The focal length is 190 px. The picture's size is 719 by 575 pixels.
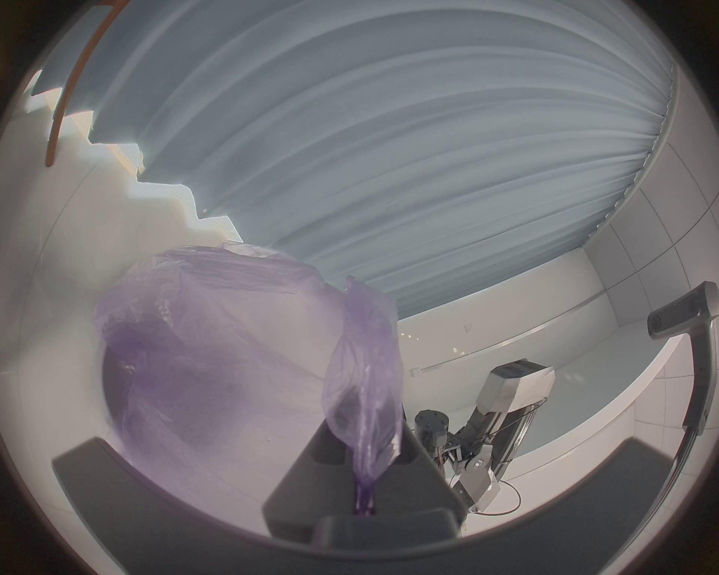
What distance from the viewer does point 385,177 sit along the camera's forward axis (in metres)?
0.535

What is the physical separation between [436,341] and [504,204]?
4.883ft

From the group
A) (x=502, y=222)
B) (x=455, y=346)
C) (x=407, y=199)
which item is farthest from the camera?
(x=455, y=346)

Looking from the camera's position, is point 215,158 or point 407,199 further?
point 407,199

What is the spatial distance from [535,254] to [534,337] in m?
0.871

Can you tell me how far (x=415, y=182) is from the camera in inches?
23.25

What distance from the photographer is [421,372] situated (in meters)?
1.892

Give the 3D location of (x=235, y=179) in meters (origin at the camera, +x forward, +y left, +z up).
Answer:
(0.418, 0.330, 0.292)

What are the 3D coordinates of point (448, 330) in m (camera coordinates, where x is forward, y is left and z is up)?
(1.868, -0.915, -0.428)

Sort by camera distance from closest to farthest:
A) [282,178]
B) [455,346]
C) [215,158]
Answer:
[215,158] → [282,178] → [455,346]

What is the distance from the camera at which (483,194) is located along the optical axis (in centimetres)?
63.4

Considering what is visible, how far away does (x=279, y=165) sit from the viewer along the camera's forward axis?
0.426m

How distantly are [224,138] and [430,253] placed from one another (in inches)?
39.39

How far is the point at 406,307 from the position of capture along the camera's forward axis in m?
1.704

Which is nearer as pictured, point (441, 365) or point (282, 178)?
point (282, 178)

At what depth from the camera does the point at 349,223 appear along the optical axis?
2.355 feet

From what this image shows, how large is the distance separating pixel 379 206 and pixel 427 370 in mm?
1779

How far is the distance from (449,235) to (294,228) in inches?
29.04

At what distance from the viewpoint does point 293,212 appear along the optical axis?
595 mm

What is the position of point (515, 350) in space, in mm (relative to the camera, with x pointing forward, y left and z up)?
(1576, -1579, -622)

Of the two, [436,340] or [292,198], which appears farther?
[436,340]

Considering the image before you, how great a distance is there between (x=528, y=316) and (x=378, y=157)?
6.863 feet

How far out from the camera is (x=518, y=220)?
86.5 centimetres
